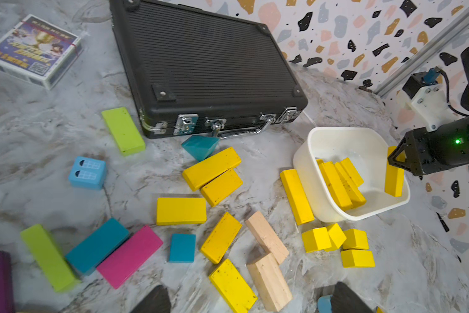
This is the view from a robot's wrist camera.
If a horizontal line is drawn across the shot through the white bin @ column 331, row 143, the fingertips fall below it.
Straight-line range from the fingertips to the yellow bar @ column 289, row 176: 28.7 cm.
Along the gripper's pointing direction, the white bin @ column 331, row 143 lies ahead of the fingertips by 36.6 cm.
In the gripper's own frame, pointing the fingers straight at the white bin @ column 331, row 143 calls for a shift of 17.1 cm right and 6.1 cm down.
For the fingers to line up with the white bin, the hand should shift 17.1 cm right.
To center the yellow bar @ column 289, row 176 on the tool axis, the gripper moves 6.7 cm right and 8.3 cm down.
